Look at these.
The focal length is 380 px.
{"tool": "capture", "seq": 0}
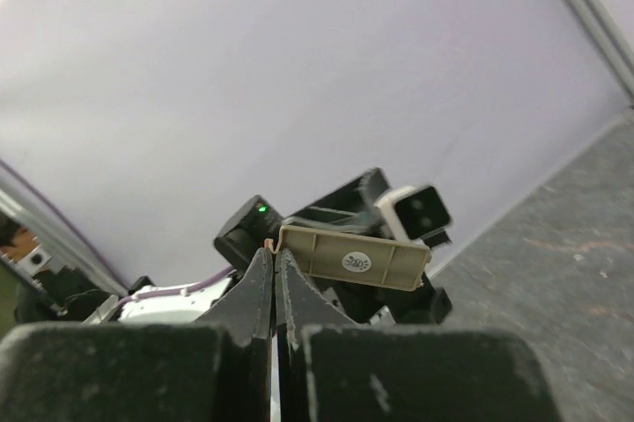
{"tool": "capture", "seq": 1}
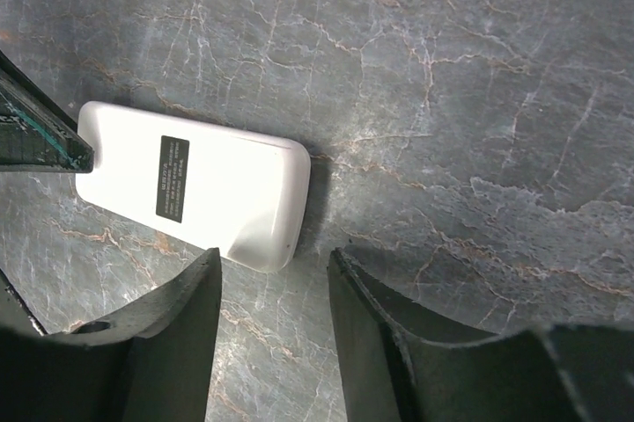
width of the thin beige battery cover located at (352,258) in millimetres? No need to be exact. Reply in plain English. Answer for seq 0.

18 millimeters, roughly.

